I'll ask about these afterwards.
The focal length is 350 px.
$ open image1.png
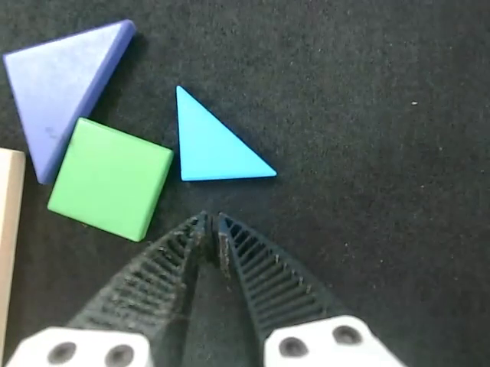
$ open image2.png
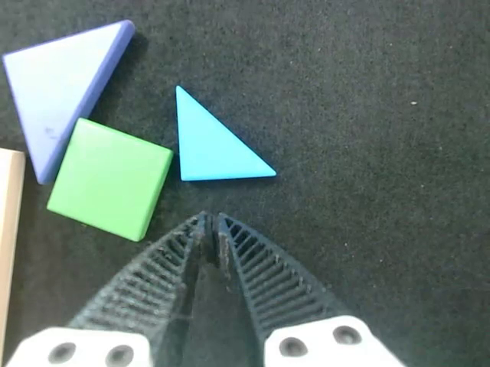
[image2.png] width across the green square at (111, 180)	38 mm
